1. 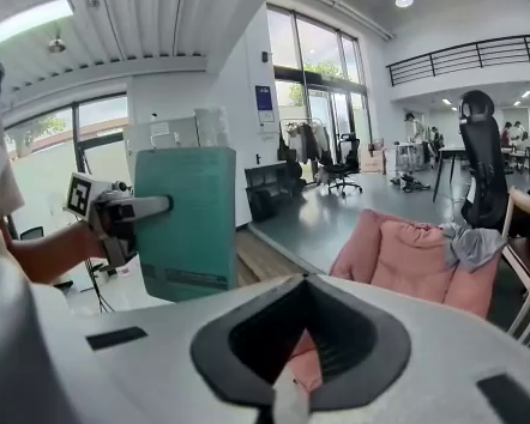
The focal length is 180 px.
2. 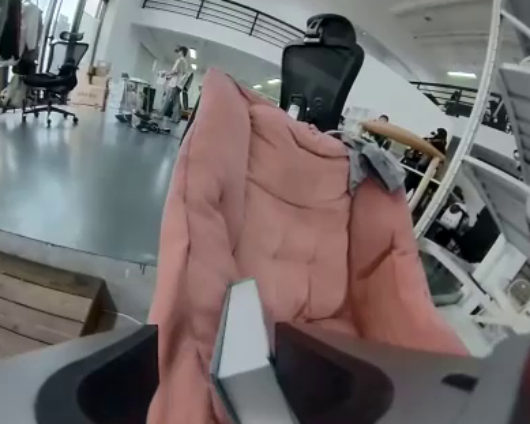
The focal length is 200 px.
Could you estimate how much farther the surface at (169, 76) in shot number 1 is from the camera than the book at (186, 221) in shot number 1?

2.01 m.

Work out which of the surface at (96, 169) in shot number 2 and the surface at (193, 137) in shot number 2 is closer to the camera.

The surface at (193, 137) in shot number 2.

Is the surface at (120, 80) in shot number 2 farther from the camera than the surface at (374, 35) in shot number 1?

No.

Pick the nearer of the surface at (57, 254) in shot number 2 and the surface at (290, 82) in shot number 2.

The surface at (57, 254) in shot number 2.

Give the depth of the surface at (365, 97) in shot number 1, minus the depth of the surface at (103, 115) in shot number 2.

1.88 m.

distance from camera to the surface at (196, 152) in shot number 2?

0.30 m.

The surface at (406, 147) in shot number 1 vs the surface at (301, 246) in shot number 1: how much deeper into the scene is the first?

1.92 m.

